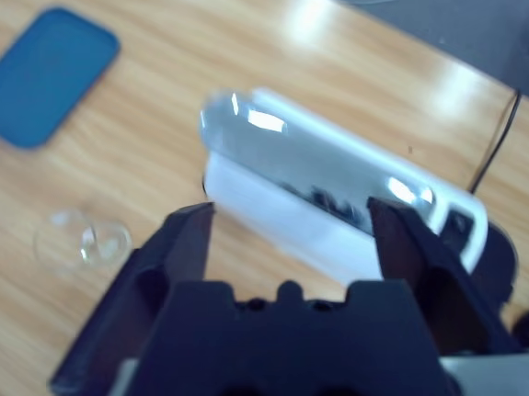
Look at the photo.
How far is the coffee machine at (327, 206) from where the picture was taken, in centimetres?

Approximately 18.2 centimetres.

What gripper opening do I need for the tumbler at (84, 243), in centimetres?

Approximately 8.3 centimetres.

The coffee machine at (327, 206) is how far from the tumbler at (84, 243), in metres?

Approximately 0.379 metres.

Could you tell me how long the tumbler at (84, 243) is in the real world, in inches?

Approximately 5.5 inches.

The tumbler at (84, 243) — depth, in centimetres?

Approximately 38.6 centimetres.

